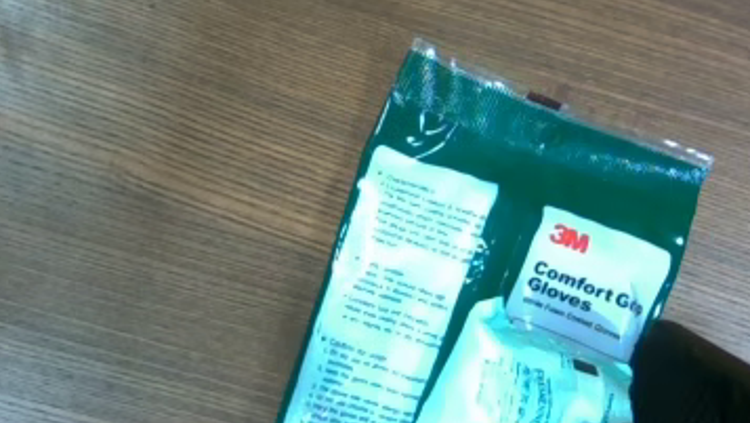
Are the gripper fingertips closer than 30 cm to the packet at (517, 207)? Format: JSON
Answer: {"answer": true}
